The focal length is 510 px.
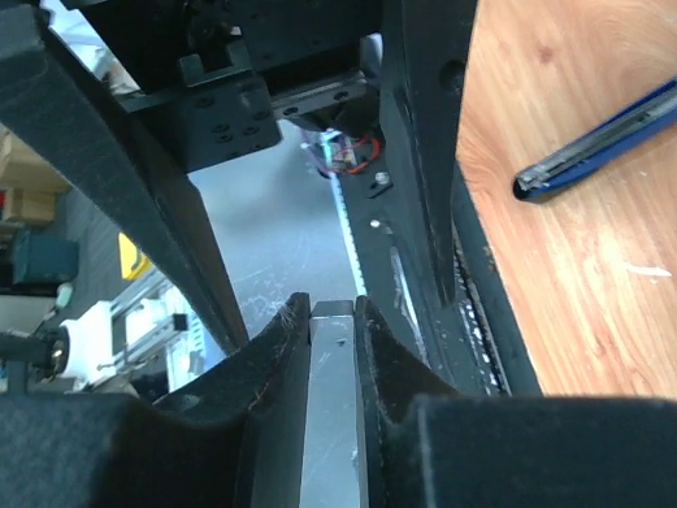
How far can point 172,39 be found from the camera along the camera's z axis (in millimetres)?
144

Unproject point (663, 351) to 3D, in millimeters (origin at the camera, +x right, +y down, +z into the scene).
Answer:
(233, 70, 353)

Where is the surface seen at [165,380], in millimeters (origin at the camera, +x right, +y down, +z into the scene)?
(-303, 221, 903)

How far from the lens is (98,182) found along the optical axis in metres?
0.129

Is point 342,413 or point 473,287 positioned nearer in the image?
point 473,287

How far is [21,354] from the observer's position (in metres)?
0.964

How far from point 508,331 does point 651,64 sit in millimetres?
247

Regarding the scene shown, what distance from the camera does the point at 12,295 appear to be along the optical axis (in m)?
3.835

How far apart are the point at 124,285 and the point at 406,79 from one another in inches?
126.34

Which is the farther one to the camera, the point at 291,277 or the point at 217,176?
the point at 217,176

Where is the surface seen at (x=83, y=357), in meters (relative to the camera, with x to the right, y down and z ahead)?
(-0.481, 0.196, 0.972)

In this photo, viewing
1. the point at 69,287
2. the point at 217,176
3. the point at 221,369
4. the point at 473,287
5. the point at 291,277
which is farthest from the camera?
the point at 69,287

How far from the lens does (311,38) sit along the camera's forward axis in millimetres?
139

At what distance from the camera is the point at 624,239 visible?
38.0 centimetres

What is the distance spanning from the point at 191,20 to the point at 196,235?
6.4cm

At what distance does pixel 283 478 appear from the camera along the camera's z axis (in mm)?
84

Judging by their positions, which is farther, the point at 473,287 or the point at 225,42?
the point at 473,287

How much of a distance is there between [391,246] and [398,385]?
466 mm

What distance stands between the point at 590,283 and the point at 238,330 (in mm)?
322

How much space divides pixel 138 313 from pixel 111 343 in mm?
94

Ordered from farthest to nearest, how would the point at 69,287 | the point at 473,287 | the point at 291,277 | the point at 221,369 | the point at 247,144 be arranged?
1. the point at 69,287
2. the point at 291,277
3. the point at 473,287
4. the point at 247,144
5. the point at 221,369

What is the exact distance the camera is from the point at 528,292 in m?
0.432

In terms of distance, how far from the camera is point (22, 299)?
12.681ft
